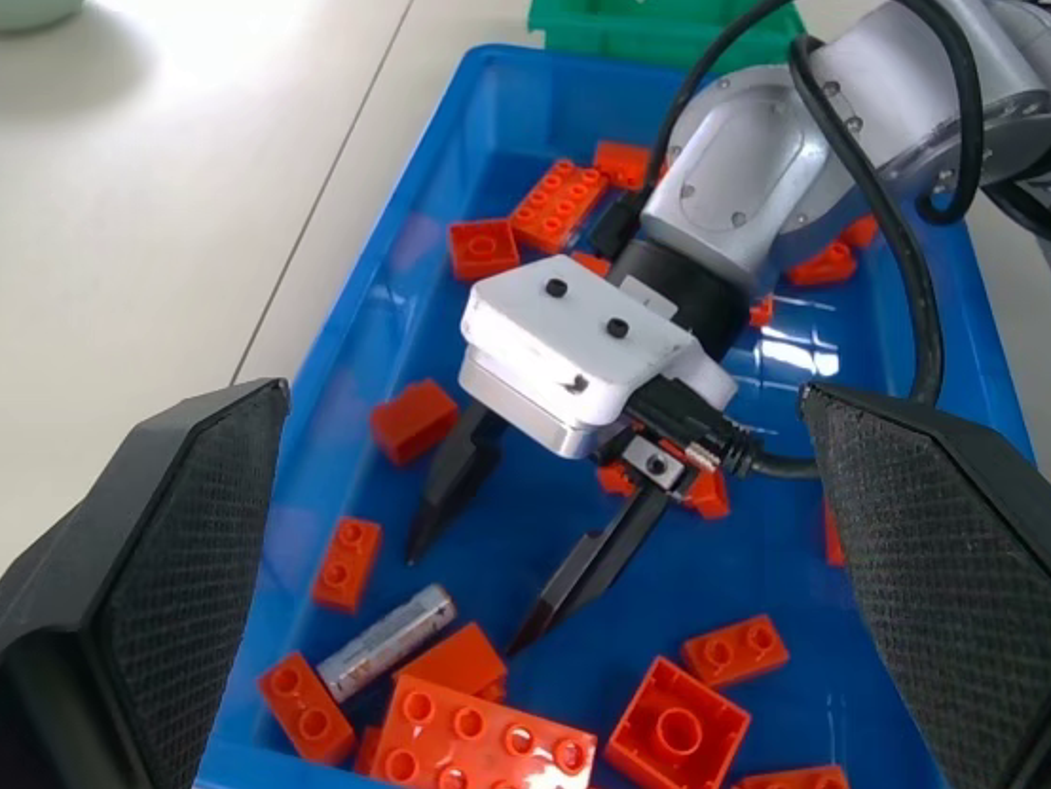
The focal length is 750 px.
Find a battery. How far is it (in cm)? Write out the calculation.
Pixel: (386, 640)
Edge pixels: (326, 687), (450, 597)
Apparent size = sqrt((450 - 326)^2 + (687 - 597)^2) = 153 px
Real size ≈ 4.4 cm
Depth = focal length * real size / apparent size = 750 * 4.4 / 153 = 21.6 cm
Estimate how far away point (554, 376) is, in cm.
16.5
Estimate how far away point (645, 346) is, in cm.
17.4
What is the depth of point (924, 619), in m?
0.074
